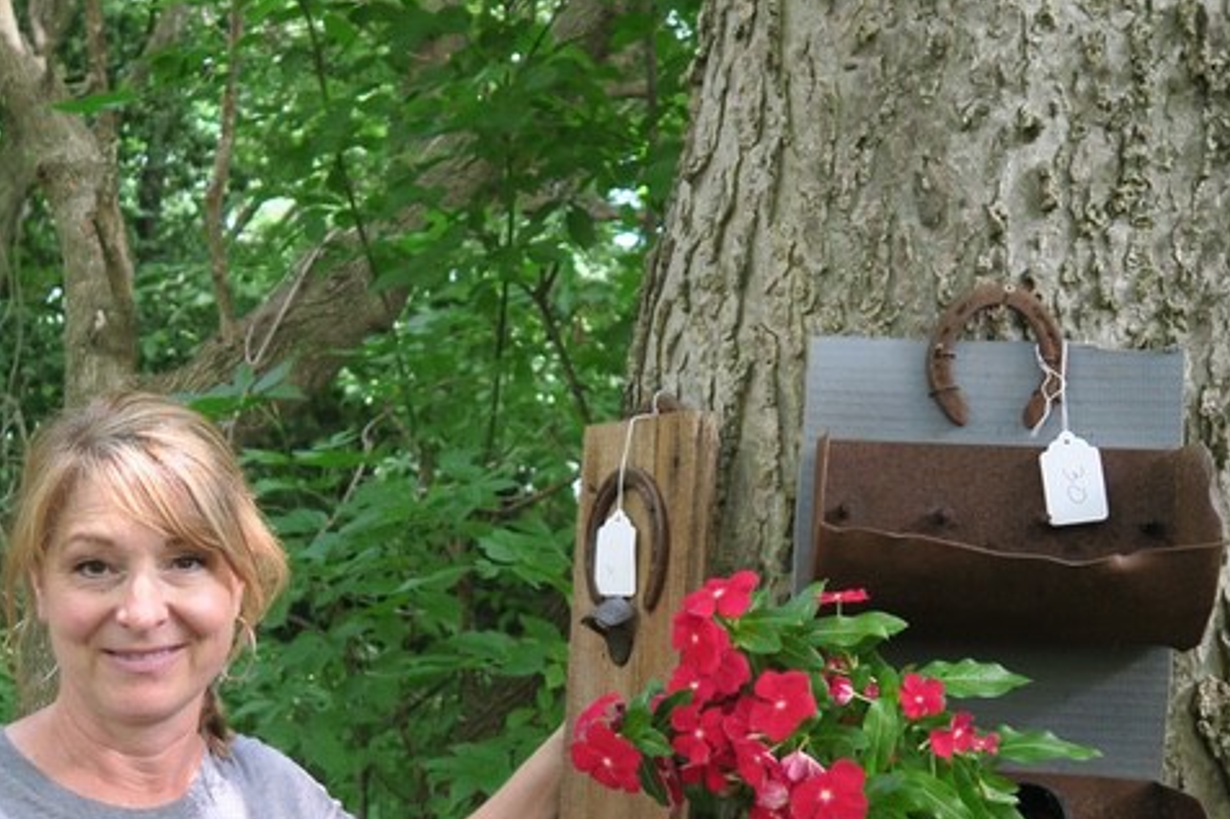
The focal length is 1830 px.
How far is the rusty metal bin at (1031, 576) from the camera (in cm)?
156.2
